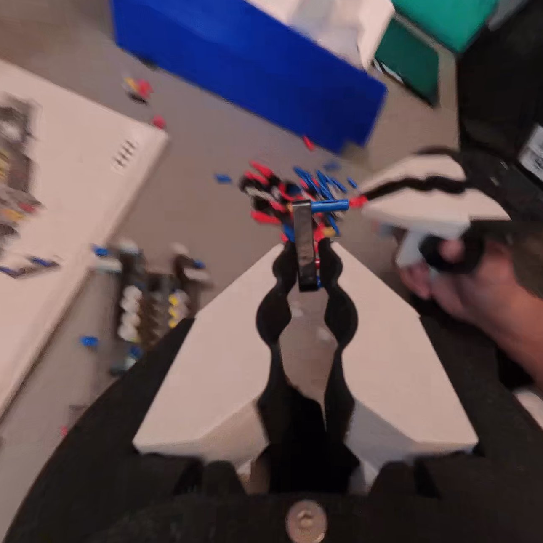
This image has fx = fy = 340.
How much is the distance from pixel (125, 158) to pixel (400, 463), in centimeters? Round it. Number only. Answer: 31
Which is closest to the camera between pixel (400, 463) and pixel (494, 334)? Answer: pixel (400, 463)
Work out how far pixel (181, 427) is from pixel (315, 128). (Unit: centimeters) Round it. Number only. Answer: 40
